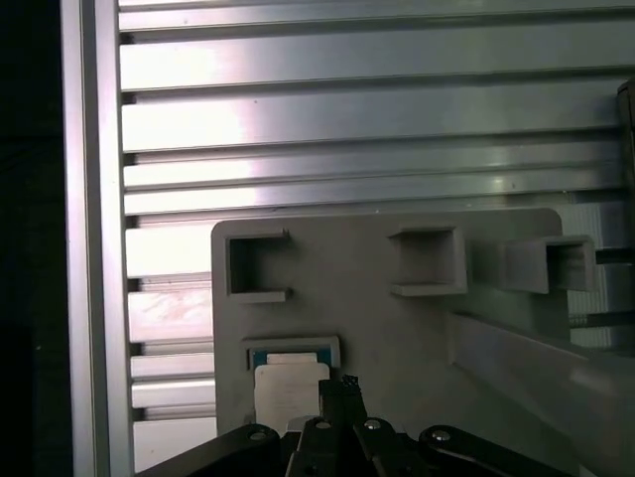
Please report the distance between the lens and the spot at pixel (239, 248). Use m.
0.222
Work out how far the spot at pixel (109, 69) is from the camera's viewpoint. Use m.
0.252
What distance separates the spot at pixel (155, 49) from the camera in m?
0.253
